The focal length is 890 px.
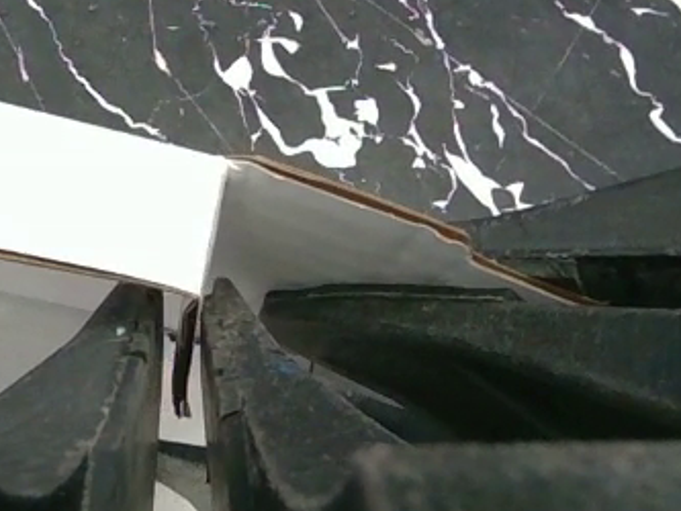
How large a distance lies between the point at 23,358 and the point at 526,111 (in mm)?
145

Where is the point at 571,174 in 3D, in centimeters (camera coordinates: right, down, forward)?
(5.8, -2.1, 24.0)

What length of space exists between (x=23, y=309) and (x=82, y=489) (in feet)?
0.394

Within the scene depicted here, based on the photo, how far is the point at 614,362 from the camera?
11.7 centimetres

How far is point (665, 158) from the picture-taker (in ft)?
0.829

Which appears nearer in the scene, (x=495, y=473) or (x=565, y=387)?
(x=495, y=473)

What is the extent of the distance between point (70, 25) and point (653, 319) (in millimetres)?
151

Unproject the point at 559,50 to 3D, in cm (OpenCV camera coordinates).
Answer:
(5.9, -5.7, 25.5)

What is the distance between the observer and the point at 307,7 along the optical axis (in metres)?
0.232

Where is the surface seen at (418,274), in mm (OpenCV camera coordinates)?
(11, 3, 136)

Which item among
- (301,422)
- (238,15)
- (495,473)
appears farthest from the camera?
(238,15)

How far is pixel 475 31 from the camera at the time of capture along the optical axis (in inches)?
9.72

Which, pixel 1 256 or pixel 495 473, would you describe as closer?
pixel 495 473

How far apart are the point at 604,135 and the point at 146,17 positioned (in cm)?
12.5

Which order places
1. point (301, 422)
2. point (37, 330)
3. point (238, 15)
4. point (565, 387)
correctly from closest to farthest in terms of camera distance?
1. point (301, 422)
2. point (565, 387)
3. point (37, 330)
4. point (238, 15)

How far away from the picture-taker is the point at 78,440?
0.078m

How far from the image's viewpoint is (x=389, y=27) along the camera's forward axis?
0.238 m

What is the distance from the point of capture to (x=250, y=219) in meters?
0.131

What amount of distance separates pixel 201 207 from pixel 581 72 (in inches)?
6.79

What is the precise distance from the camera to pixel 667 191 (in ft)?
0.413

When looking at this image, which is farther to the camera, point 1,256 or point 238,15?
point 238,15

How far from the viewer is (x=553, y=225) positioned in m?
0.131

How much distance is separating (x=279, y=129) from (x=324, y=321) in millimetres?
83
